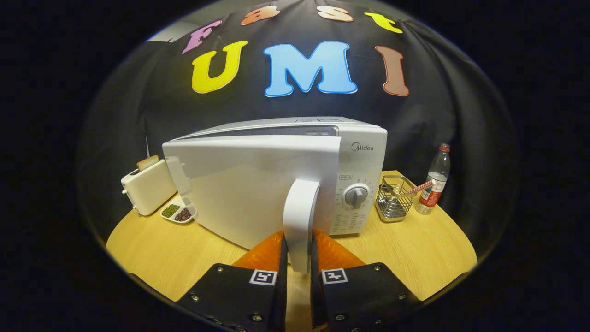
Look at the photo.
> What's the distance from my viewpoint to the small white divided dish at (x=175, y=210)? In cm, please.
~34.8 centimetres
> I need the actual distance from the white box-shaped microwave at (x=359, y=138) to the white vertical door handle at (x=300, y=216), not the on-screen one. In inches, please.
~5.3 inches
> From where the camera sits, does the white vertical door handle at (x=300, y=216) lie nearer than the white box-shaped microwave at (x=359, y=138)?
Yes
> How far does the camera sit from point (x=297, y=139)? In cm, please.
~11.4 centimetres
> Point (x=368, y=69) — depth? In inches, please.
~15.6 inches
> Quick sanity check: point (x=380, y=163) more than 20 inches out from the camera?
No
